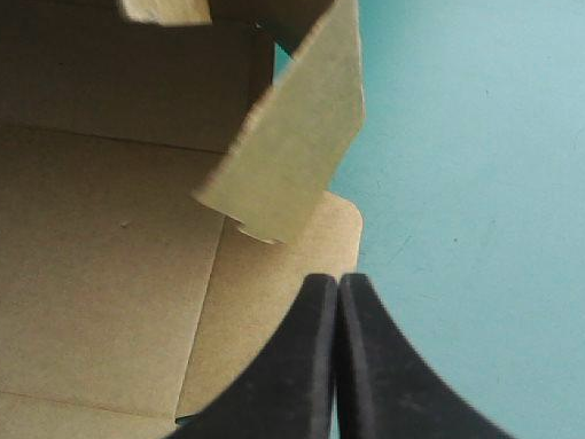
The distance separating the smooth teal-green cover located at (516,203) from the fingertips is 372 millimetres.
